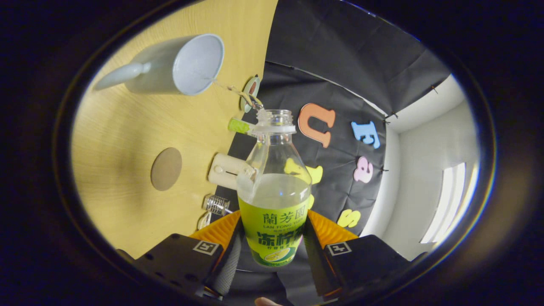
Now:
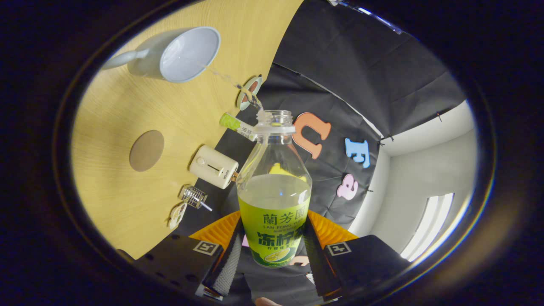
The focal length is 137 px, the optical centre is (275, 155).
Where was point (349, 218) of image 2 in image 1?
[371, 201]
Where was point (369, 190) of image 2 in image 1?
[385, 170]
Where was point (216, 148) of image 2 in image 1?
[229, 153]
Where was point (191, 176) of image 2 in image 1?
[210, 185]
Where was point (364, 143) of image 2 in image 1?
[370, 123]
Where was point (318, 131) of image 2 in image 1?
[324, 119]
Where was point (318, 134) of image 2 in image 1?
[324, 122]
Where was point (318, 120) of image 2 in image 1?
[322, 108]
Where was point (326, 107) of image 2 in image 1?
[326, 95]
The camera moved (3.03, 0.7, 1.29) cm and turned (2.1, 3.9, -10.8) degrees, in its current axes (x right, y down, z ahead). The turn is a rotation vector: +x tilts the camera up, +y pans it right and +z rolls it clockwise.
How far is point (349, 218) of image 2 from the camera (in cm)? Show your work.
Same point in image 1: (371, 201)
Lens distortion: too large to triangulate
Depth ≈ 102.1 cm
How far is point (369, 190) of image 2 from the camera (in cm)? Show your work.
Same point in image 1: (385, 170)
Lens distortion: too large to triangulate
Depth ≈ 110.7 cm
